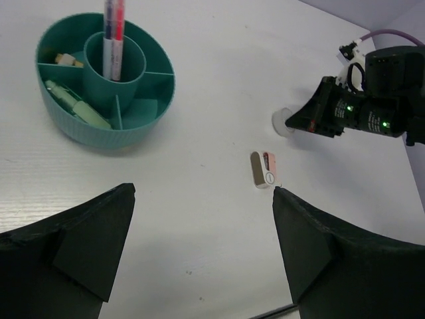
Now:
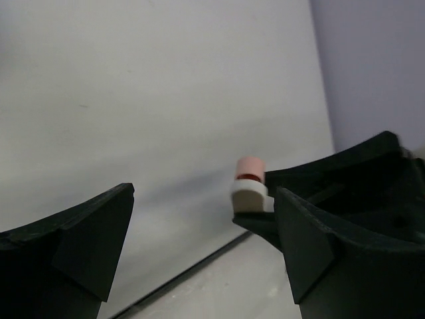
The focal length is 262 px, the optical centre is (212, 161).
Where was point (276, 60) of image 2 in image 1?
[355, 135]
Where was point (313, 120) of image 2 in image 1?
[398, 193]
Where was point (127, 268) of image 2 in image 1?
[219, 295]
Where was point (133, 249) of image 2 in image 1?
[224, 280]
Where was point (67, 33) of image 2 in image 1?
[198, 118]
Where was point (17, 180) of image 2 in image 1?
[159, 210]
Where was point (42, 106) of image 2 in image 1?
[178, 163]
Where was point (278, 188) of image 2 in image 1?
on the gripper
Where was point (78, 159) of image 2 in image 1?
[195, 201]
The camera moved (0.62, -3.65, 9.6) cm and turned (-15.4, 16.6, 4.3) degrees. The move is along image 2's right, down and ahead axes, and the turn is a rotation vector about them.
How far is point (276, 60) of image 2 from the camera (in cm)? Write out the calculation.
Match in image 1: (355, 135)
Lens distortion: small
Corrected for the turn = (355, 135) rotated by (15.4, -16.6, -4.3) degrees = (269, 59)
Shift in x = 269 − 276 = -7 px, too small to triangulate
Estimated depth ≈ 58.1 cm
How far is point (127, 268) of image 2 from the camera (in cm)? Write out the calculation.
Match in image 1: (219, 295)
Lens distortion: small
Corrected for the turn = (219, 295) rotated by (15.4, -16.6, -4.3) degrees = (151, 219)
Shift in y = 219 − 268 = -49 px
Pixels from centre = 219 − 161 = 58 px
Depth = (focal length × move down − pixels from centre × move ahead) / shift = (262 × (-3.65) − 58 × 9.6) / (-49) = (-956.3 − 556.8) / (-49) = -1513.1 / (-49) = 30.9 cm
